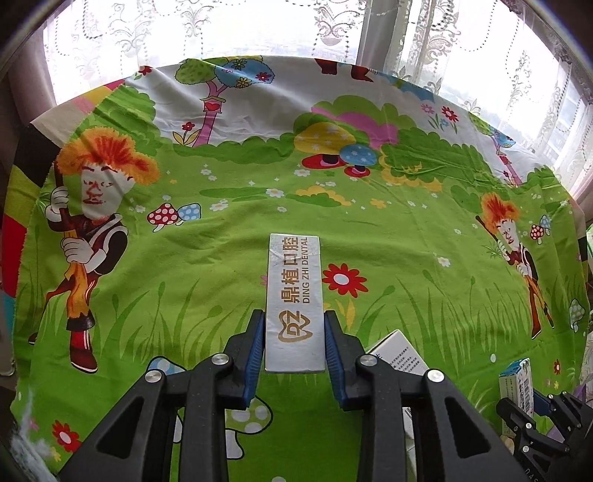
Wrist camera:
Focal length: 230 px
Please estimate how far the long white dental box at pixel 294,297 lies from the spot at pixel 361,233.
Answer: 0.138 m
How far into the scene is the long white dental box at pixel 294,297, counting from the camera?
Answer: 0.117 m
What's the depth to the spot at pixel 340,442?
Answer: 0.118 m
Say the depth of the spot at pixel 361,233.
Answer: 0.227 m
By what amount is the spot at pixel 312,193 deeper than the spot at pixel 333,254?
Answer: 0.049 m
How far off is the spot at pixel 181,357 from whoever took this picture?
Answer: 0.140 m
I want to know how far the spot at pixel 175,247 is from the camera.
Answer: 0.195 m
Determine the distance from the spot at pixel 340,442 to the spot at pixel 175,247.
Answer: 0.213 m
